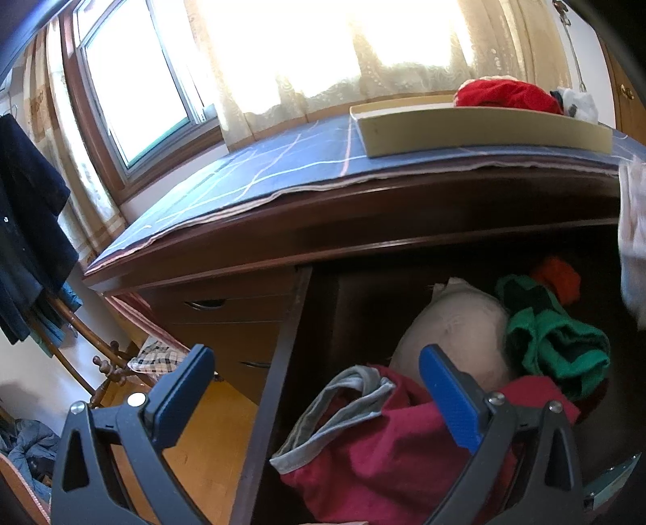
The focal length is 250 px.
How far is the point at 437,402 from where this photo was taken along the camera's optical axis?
0.088 m

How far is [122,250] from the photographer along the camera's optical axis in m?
0.243

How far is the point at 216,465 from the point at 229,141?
44.17 inches

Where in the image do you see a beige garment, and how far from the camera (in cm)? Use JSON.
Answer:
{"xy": [456, 335], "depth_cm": 16.7}

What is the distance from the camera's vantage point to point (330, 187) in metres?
0.150

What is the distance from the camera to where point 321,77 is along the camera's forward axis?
1.689 feet

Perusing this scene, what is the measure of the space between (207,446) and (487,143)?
108.1 centimetres

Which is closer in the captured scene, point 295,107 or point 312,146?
point 312,146

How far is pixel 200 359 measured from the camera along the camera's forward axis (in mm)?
90

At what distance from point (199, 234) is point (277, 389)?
0.434 feet

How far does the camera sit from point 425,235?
0.149m

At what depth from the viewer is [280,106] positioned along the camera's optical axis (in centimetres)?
59.4

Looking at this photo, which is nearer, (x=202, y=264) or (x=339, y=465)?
(x=339, y=465)

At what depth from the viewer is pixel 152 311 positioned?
0.368m

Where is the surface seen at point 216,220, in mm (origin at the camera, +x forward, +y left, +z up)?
(183, 80, 44)

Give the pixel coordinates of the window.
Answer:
[133, 84]

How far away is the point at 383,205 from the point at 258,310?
0.703ft

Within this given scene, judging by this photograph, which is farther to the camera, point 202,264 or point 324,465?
point 202,264

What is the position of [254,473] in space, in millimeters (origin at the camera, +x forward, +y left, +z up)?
(97, 33, -106)

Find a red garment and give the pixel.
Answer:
(504, 94)

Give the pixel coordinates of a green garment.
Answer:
(553, 343)

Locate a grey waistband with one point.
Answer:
(334, 411)

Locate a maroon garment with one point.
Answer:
(384,452)
